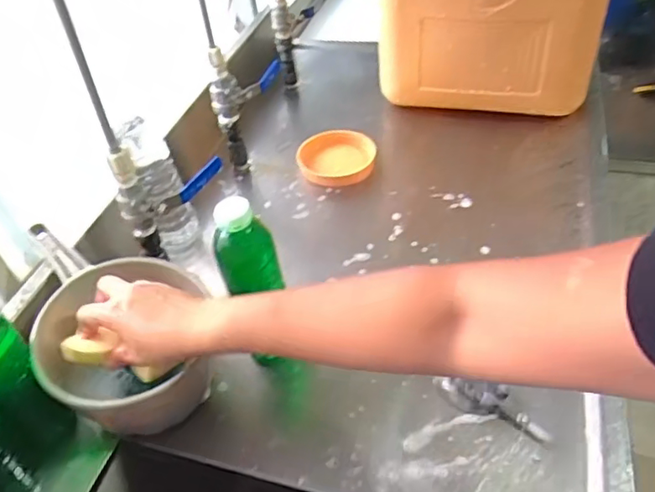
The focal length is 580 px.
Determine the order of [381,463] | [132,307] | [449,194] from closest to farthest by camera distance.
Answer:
[132,307] → [381,463] → [449,194]

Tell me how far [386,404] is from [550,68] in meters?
0.561

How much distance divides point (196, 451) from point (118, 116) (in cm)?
49.6

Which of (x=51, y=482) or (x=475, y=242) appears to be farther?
(x=475, y=242)

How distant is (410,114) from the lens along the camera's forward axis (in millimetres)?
952

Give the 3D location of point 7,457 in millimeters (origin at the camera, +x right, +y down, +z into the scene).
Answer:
(-298, 196, 542)

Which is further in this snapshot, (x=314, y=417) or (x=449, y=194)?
(x=449, y=194)

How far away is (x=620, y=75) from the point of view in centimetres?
252.2

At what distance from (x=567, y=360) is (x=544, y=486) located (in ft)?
0.815

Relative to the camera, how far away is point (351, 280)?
46.0 cm

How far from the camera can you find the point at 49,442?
58.4 centimetres

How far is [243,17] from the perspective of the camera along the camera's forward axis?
1094 millimetres

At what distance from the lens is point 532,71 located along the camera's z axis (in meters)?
0.852

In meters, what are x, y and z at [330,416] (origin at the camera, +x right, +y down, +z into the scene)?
(0.003, 0.173, 0.593)

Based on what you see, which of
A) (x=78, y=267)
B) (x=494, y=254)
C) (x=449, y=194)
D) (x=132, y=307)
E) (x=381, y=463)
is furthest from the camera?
(x=449, y=194)

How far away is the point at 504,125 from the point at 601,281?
26.17 inches

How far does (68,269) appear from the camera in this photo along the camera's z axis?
60.5 centimetres

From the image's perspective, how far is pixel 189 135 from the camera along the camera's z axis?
0.832 meters

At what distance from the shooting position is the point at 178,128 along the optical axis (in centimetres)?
82.1

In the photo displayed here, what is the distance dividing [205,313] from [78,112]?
0.312 meters

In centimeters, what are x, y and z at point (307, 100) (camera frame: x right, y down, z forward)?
(-3.7, -27.0, 106.0)

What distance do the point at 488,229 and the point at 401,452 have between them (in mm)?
332

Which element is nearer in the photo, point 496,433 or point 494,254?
point 496,433
